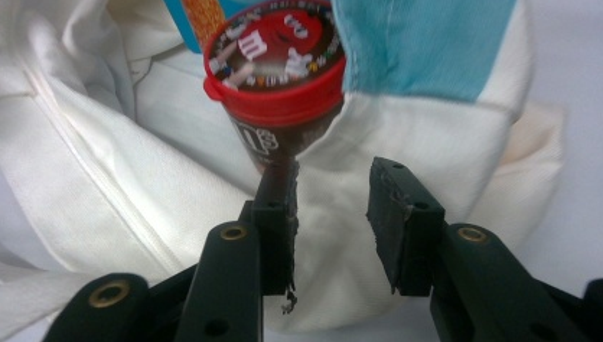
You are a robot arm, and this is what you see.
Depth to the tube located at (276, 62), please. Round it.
The depth is 12 cm.
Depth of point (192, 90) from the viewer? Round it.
It's about 23 cm away.
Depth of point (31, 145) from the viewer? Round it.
About 16 cm from the camera.
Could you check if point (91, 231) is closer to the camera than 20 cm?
Yes.
